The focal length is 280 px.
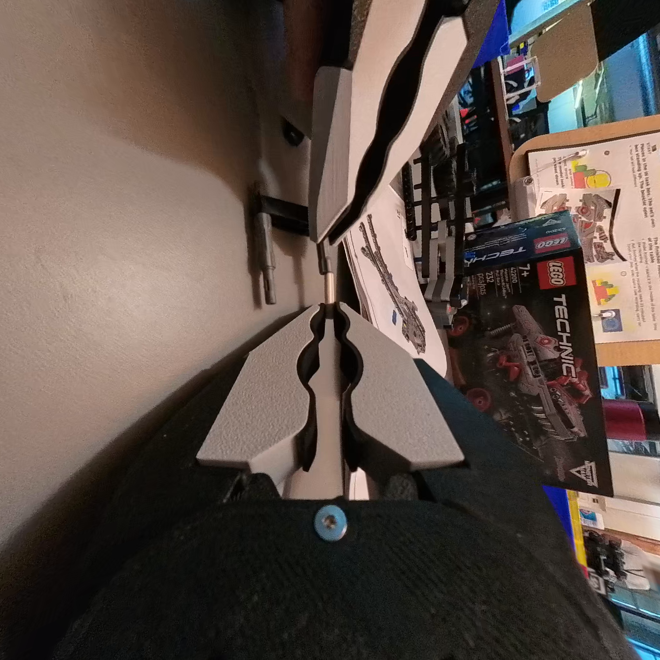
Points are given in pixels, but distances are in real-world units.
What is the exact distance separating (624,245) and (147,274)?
1.827 ft

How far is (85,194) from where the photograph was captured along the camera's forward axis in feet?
0.26

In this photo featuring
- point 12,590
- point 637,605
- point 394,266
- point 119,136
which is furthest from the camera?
point 637,605

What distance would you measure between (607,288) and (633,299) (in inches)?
1.33

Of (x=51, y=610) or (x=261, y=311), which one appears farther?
(x=261, y=311)

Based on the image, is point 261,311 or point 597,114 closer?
point 261,311

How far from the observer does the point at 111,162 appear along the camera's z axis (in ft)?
0.28

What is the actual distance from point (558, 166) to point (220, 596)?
0.57 meters

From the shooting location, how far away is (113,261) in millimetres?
83

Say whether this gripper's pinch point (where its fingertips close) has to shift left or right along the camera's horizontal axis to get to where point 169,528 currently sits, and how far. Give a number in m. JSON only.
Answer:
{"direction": "left", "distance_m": 0.030}

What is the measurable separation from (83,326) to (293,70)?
12.4 cm

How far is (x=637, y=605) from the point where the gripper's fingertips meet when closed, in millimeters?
7770

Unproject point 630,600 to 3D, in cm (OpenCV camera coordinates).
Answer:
(484.4, 434.6, 445.7)

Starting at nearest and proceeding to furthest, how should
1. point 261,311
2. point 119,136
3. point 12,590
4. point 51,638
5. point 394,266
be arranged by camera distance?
1. point 51,638
2. point 12,590
3. point 119,136
4. point 261,311
5. point 394,266

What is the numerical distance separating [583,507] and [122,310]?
248.2 centimetres

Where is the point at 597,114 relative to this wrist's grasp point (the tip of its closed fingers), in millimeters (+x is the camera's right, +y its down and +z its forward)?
(4356, -3492, 4349)

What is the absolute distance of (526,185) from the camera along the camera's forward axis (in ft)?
1.28

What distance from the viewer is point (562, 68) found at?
1403 millimetres

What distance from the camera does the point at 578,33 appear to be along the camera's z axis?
1.35 metres

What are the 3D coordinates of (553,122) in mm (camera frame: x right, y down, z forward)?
(3570, -3307, 4414)

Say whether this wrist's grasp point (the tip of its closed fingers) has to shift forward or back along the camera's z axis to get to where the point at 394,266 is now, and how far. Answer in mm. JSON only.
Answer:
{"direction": "forward", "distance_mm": 84}

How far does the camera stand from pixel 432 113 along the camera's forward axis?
0.427 feet

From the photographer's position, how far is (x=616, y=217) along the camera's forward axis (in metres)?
0.38

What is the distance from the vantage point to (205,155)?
111 millimetres

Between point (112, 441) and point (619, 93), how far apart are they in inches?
291.94

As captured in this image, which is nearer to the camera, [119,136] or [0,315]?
[0,315]

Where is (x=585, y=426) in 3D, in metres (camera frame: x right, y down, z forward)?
(0.272, 0.102, 0.294)
